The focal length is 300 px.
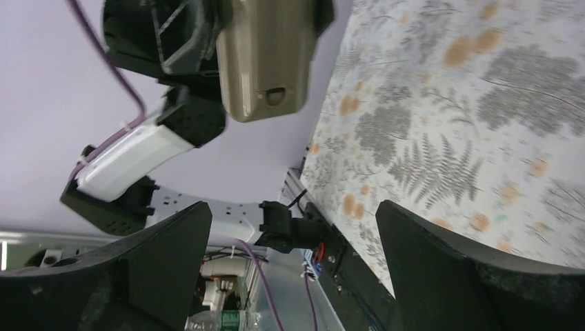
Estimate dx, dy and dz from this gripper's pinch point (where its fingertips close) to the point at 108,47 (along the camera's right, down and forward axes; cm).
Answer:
(-16.6, -12.7, 11.5)

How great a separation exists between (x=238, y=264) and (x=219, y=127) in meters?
0.880

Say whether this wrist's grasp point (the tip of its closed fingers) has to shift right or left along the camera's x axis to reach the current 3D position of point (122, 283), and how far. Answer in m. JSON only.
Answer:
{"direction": "left", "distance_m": 0.042}

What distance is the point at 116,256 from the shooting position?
78 mm

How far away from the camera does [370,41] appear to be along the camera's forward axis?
1.942 ft

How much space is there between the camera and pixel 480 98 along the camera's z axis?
343 millimetres

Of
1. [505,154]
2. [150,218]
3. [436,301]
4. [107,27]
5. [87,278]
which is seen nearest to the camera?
[87,278]

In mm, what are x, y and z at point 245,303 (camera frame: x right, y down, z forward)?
(-180, 488, 1082)

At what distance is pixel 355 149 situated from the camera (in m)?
0.575

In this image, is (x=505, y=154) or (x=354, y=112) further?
(x=354, y=112)

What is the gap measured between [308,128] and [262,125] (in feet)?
0.454

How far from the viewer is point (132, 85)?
705mm

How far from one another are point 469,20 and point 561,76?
0.494 ft

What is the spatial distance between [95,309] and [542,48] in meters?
0.394

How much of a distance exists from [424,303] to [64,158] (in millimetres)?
874

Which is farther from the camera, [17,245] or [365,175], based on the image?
[17,245]

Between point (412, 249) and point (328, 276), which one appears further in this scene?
point (328, 276)

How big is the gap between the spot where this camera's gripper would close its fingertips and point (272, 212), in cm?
42.9

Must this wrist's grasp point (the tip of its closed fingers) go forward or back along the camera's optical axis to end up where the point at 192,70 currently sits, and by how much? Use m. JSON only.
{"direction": "forward", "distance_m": 0.034}

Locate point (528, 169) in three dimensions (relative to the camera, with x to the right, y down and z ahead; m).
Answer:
(0.222, 0.001, 0.282)

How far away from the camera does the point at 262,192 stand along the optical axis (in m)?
0.914

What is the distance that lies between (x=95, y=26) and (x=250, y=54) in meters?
0.701

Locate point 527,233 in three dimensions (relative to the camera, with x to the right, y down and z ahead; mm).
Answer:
(215, 60, 273)

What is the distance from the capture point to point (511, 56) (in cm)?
31.7

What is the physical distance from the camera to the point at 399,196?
439 millimetres

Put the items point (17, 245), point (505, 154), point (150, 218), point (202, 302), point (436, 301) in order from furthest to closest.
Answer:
point (202, 302) > point (17, 245) > point (150, 218) > point (505, 154) > point (436, 301)

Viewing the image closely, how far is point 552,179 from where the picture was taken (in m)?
0.262
